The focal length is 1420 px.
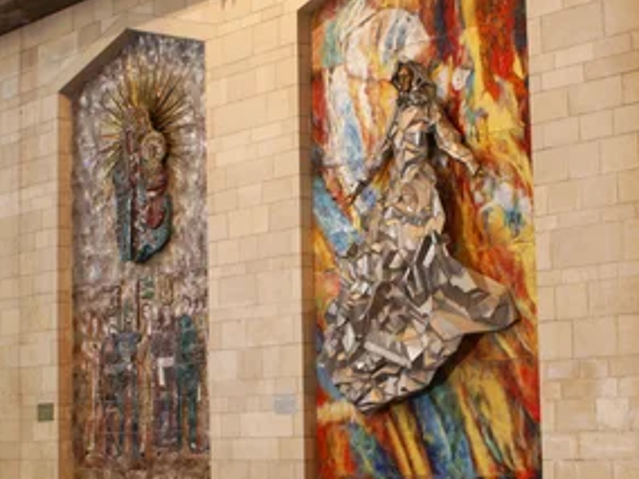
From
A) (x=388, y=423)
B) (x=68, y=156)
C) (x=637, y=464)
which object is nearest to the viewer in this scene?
(x=637, y=464)

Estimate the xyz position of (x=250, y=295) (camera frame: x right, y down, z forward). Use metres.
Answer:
(-0.54, 0.44, 11.17)

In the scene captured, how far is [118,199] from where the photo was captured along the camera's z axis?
503 inches

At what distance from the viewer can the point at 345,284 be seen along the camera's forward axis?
10.5 metres

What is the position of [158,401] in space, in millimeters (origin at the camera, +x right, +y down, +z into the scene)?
(-1370, 1379, 12014)

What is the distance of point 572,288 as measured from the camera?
8.84 m

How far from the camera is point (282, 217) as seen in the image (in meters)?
11.0

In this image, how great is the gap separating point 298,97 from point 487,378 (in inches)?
113

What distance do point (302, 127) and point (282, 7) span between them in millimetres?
985

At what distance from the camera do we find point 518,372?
9225 mm

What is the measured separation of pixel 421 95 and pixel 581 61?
1.40 metres

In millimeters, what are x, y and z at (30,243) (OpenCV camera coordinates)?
(-2791, 44, 13667)

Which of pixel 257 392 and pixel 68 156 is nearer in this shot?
pixel 257 392

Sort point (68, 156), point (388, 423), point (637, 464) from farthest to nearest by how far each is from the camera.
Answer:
1. point (68, 156)
2. point (388, 423)
3. point (637, 464)

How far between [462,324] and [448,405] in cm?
57

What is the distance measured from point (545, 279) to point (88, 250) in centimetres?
546

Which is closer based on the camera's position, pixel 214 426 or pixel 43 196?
pixel 214 426

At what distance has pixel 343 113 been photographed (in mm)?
10729

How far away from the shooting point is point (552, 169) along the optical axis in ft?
29.7

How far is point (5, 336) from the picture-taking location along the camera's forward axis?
1382cm

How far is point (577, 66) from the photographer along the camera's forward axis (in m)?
8.98

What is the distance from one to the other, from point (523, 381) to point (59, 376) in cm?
541

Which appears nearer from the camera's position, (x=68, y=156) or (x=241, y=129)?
(x=241, y=129)
